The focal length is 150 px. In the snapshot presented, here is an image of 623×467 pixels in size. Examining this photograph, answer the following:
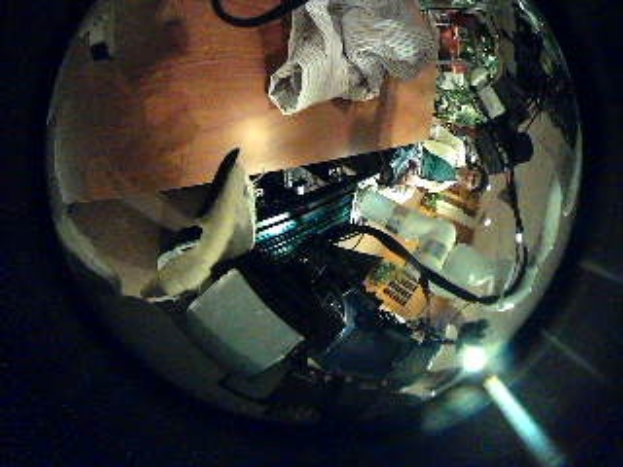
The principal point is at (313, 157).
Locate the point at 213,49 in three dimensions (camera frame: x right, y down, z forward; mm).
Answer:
(-106, -114, 112)

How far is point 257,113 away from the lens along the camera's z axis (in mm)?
167

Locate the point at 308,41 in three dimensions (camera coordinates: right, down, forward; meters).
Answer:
(-0.006, -0.135, 0.143)

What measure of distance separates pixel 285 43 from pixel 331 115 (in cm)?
12.9

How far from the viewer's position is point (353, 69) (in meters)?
0.197

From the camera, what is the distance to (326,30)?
0.461 ft

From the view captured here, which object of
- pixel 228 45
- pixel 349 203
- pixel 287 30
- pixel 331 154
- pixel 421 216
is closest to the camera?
pixel 228 45

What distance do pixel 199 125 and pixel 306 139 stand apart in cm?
14.3

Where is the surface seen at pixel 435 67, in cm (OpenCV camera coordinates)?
(62.4, -46.6, 53.3)

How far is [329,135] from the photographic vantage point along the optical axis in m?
0.246

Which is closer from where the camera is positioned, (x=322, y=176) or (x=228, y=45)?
(x=228, y=45)

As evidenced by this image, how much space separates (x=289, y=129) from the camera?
0.650 ft

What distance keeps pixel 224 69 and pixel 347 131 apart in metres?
0.217

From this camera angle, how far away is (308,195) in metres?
0.371

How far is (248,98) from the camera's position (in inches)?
6.06

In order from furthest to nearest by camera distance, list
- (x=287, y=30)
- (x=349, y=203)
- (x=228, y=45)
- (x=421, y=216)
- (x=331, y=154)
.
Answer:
(x=349, y=203)
(x=421, y=216)
(x=331, y=154)
(x=287, y=30)
(x=228, y=45)

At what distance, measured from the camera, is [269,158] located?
194 millimetres

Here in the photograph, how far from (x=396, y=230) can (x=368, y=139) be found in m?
0.277

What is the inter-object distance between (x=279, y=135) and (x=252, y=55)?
0.345ft

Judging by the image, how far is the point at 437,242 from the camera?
0.259m

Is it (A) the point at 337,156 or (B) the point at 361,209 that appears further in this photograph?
(B) the point at 361,209

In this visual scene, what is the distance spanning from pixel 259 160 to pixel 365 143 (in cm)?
22.5
